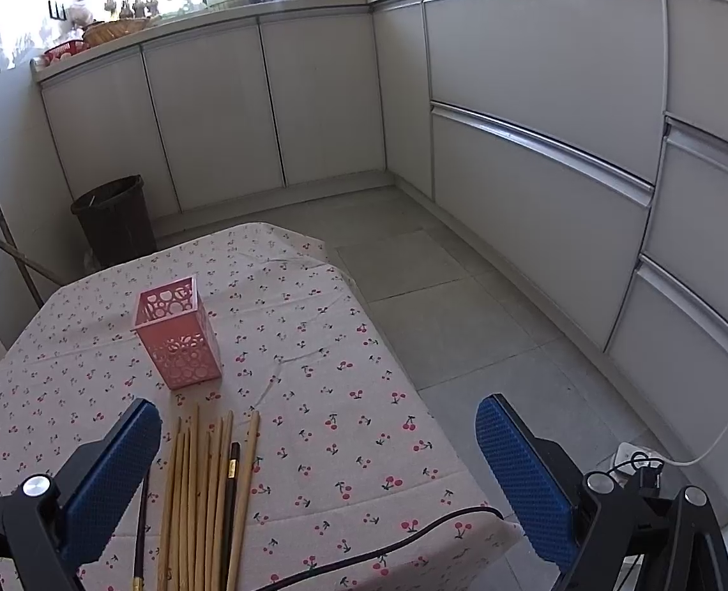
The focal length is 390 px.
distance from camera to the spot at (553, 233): 28 inches
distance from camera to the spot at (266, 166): 53 inches
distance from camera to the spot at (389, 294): 39 inches
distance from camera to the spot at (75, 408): 15 inches
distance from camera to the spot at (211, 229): 54 inches
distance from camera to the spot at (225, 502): 12 inches
